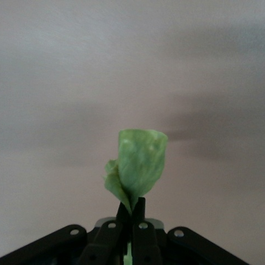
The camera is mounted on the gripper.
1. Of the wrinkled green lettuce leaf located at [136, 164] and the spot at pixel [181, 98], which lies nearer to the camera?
wrinkled green lettuce leaf located at [136, 164]
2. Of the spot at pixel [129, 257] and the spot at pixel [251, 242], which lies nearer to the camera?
spot at pixel [129, 257]
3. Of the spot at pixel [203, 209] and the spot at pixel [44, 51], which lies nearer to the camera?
spot at pixel [44, 51]
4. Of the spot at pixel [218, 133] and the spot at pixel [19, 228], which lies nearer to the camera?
spot at pixel [218, 133]
